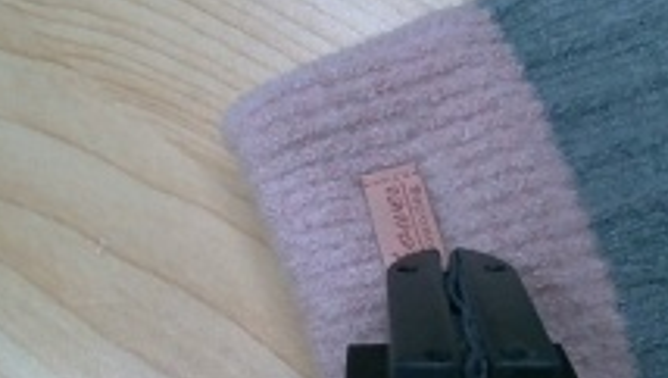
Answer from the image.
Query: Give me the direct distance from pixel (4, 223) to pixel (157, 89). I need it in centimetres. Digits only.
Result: 4.3
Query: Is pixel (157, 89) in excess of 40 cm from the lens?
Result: no
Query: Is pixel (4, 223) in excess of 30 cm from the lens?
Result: no
